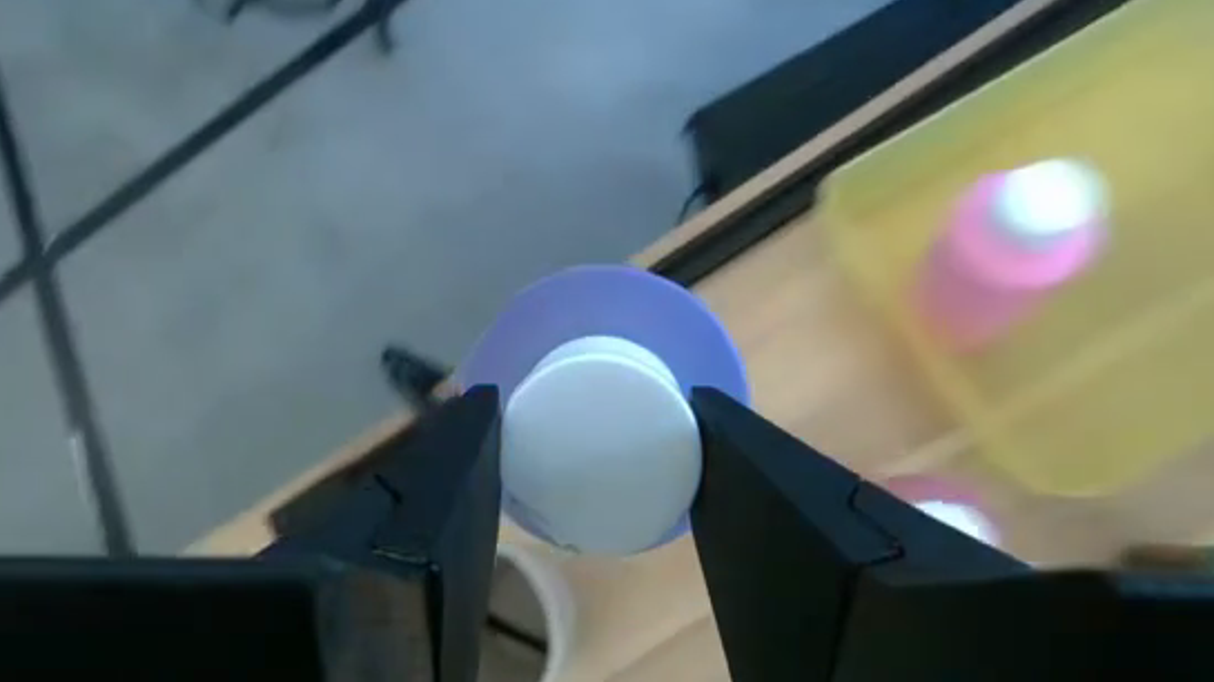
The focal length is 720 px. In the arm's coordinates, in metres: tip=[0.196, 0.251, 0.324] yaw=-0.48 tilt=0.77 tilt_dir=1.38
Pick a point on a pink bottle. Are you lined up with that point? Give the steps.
Pink bottle: at (1028, 230)
Spot straight below the gripper: (588, 418)
Error right in the image ≈ 0.133 m
Error up in the image ≈ 0.093 m
Image right, in the arm's axes = (cos(yaw), sin(yaw)) = (cos(-0.48), sin(-0.48)) = (0.887, -0.462)
Image up, in the arm's axes = (-sin(yaw), cos(yaw)) = (0.462, 0.887)
Move = error right × image right + error up × image up = 0.133 × (0.887, -0.462) + 0.093 × (0.462, 0.887) = (0.161, 0.021) m
Target = tip + move = (0.196, 0.251) + (0.161, 0.021) = (0.357, 0.272) m
Length of the move = √(0.161² + 0.021²) = 0.162 m
Lined up (within 0.02 m)? 0.162 ≥ 0.02, so no
